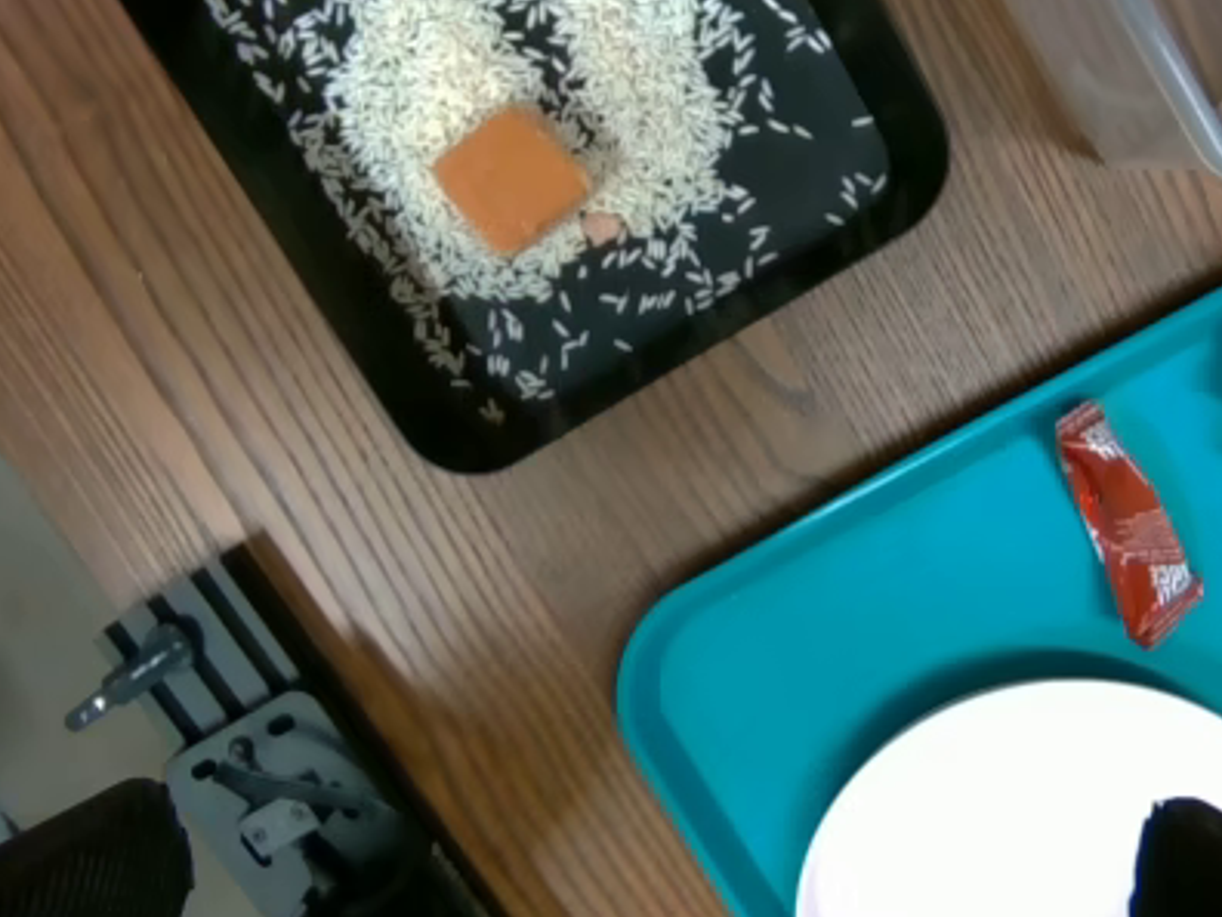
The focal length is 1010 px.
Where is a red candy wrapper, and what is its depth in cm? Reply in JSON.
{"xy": [1158, 588], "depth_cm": 33.2}
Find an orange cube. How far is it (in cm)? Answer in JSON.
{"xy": [513, 174], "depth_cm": 30.6}
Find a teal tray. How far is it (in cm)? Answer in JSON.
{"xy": [918, 600], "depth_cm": 35.6}
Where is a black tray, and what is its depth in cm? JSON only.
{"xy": [470, 421], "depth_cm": 35.1}
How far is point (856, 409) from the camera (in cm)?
34.5
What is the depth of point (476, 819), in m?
0.389
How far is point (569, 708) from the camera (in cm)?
37.6
